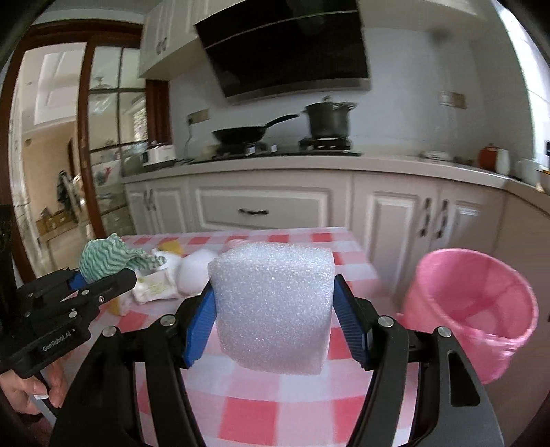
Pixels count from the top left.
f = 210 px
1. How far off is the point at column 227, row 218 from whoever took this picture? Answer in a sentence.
The depth of the point at column 227, row 218 is 36.1 in.
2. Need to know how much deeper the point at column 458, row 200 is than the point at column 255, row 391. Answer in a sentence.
The depth of the point at column 458, row 200 exceeds that of the point at column 255, row 391 by 12.1 in.
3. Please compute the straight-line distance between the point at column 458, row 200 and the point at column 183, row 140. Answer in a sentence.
The distance separating the point at column 458, row 200 and the point at column 183, row 140 is roughly 74.1 in.
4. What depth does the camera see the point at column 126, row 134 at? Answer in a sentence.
The point at column 126, row 134 has a depth from the camera of 52.4 in.
